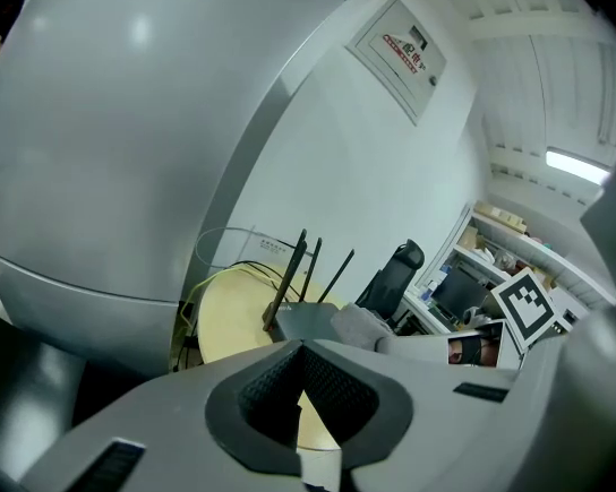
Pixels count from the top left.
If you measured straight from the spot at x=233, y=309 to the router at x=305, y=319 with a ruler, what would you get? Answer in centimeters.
The spot at x=233, y=309 and the router at x=305, y=319 are 16.8 centimetres apart.
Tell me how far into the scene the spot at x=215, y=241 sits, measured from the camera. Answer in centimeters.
Relative to the camera, the spot at x=215, y=241 sits at a depth of 61.3 centimetres.
